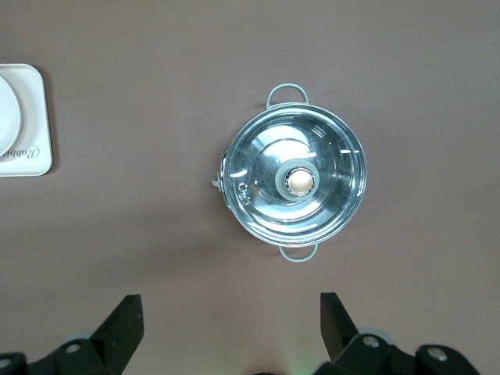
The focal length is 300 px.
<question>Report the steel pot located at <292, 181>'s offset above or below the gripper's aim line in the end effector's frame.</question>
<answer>It's 3.6 cm up in the gripper's frame.</answer>
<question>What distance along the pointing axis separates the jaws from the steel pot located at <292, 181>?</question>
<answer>Still 29.9 cm.</answer>
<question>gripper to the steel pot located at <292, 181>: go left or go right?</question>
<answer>I'd say right.</answer>
